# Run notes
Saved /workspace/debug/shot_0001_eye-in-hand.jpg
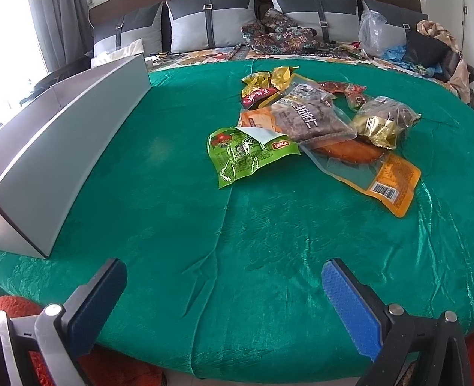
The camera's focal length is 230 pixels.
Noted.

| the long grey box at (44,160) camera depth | 181 millimeters. |
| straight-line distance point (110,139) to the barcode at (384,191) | 391 millimeters. |
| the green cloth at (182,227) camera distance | 202 millimeters. |
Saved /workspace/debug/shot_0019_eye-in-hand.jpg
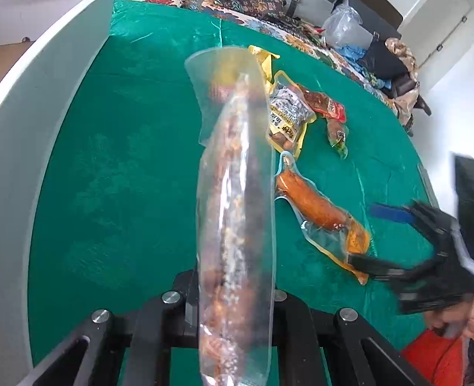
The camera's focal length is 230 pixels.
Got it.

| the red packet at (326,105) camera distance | 376 millimeters. |
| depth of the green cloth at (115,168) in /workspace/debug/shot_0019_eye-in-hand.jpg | 183 millimeters. |
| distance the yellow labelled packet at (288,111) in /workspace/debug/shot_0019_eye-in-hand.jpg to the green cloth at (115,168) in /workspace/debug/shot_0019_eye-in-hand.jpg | 226 millimeters. |
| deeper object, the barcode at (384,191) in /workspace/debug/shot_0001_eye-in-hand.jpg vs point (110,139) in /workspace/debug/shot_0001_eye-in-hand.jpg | Point (110,139) in /workspace/debug/shot_0001_eye-in-hand.jpg. |
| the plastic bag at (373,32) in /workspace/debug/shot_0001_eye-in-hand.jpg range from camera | 964 millimeters. |
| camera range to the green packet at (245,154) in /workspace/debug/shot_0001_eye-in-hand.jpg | 234 millimeters. |
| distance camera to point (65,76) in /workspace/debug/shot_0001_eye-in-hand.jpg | 1198 millimeters. |
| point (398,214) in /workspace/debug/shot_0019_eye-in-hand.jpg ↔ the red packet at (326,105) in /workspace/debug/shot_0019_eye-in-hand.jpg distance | 263 millimeters. |
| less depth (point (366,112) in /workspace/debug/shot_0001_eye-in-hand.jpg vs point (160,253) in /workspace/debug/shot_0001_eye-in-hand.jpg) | Point (160,253) in /workspace/debug/shot_0001_eye-in-hand.jpg. |
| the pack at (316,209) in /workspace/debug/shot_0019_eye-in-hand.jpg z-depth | 241 millimeters. |
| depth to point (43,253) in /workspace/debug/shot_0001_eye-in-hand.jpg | 174 millimeters. |
